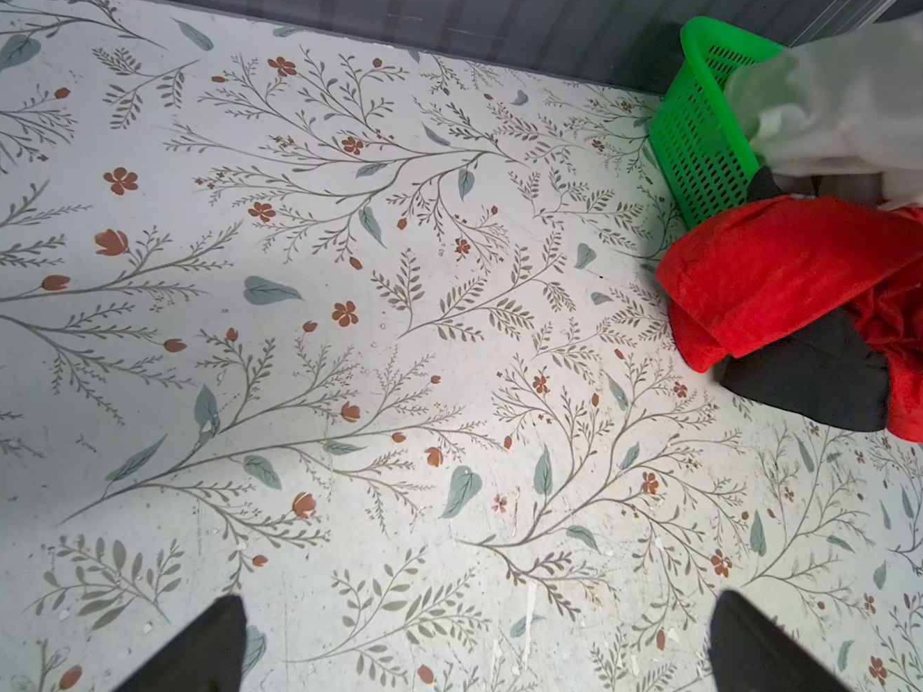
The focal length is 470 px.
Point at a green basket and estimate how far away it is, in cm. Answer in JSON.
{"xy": [706, 156], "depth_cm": 44.4}
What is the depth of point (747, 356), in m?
0.377
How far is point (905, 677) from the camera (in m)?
0.376
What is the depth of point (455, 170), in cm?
38.4
